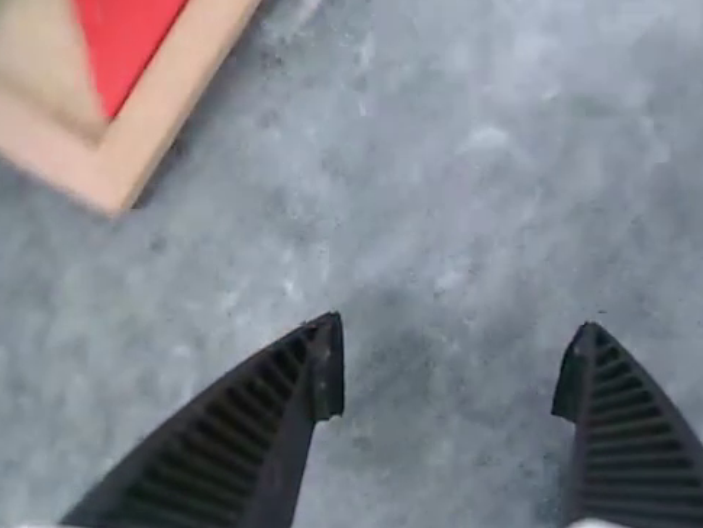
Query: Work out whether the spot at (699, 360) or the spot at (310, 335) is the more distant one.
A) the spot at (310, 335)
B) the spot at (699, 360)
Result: B)
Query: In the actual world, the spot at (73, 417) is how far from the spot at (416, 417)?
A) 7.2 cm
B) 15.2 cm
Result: A)
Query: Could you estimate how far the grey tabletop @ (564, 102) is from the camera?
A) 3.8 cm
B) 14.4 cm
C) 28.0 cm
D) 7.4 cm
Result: B)
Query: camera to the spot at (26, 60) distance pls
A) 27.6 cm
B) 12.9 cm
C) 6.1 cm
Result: B)
